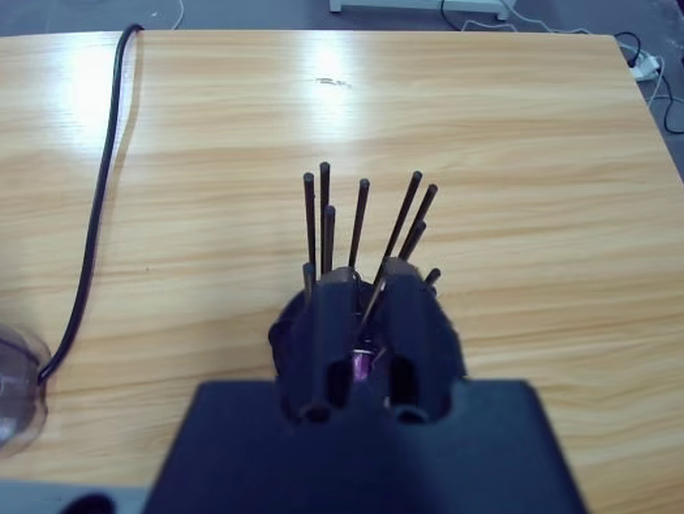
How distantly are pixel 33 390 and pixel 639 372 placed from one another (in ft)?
1.575

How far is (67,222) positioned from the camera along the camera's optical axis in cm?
34.1

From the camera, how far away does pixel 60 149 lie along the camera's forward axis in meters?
0.370

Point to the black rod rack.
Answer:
(358, 225)

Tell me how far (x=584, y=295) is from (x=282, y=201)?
296 millimetres

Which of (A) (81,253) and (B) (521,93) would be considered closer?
(A) (81,253)

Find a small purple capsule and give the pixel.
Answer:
[361,365]

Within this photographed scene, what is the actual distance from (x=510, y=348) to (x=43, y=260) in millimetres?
395

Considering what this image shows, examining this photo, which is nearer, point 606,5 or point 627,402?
point 627,402

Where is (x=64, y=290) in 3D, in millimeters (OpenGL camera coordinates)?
(-220, -27, -317)

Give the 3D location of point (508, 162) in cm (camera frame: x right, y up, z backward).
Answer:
(17.5, 9.9, -40.6)

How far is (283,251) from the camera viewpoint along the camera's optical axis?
1.135ft

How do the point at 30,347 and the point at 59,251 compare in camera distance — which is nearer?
the point at 30,347

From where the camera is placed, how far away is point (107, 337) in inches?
11.99

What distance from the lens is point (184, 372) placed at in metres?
0.298

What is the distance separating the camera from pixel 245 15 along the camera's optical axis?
156.7cm

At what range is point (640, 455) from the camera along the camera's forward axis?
0.292m

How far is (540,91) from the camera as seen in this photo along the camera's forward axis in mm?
452

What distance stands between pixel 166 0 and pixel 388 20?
2.794 feet
